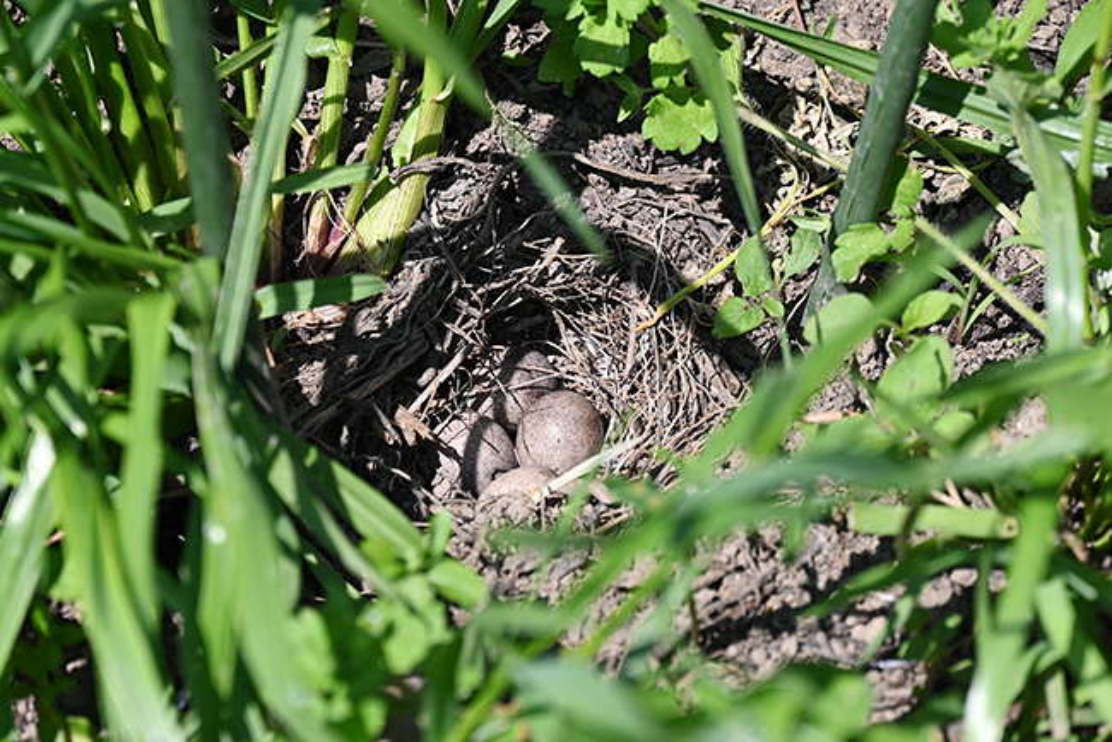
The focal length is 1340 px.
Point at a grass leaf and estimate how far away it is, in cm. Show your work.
Position in the image: (315, 293)
Edges: (255, 300), (385, 282)
Apparent span = √((385 − 255)² + (300 − 282)²) = 131 px
Actual span ≈ 2.5 cm
Depth = focal length × actual span / apparent span = 1340 × 2.5 / 131 = 25.6 cm
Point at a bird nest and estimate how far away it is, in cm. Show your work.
Position in the image: (538, 308)
Edges: (284, 387), (726, 277)
Apparent span = √((726 − 284)² + (387 − 277)²) = 455 px
Actual span ≈ 11.3 cm
Depth = focal length × actual span / apparent span = 1340 × 11.3 / 455 = 33.3 cm
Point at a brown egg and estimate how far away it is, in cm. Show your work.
Position in the image: (558, 433)
Edges: (517, 457), (597, 411)
Apparent span = √((597 − 517)² + (457 − 411)²) = 92 px
Actual span ≈ 2.3 cm
Depth = focal length × actual span / apparent span = 1340 × 2.3 / 92 = 33.5 cm
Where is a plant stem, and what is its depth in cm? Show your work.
Position in the image: (401, 195)
Edges: (365, 269), (442, 70)
Apparent span = √((442 − 365)² + (269 − 70)²) = 213 px
Actual span ≈ 5.0 cm
Depth = focal length × actual span / apparent span = 1340 × 5.0 / 213 = 31.5 cm
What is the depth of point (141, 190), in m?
0.29
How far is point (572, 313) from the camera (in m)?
0.35
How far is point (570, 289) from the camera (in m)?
0.34
